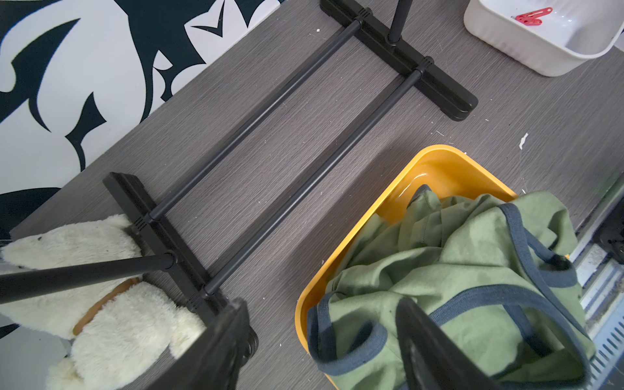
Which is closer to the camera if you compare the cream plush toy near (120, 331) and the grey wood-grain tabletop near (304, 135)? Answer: I'd say the cream plush toy.
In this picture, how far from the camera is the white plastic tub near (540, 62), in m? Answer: The camera is 0.413 meters from the white plastic tub near (540, 62).
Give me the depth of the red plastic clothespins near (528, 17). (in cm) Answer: Depth: 44.9 centimeters.
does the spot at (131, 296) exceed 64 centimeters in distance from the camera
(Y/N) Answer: N
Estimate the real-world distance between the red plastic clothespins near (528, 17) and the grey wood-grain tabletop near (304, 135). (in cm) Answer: Close to 51.8 centimeters.
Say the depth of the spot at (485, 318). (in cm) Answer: It's roughly 22.5 centimeters from the lens.
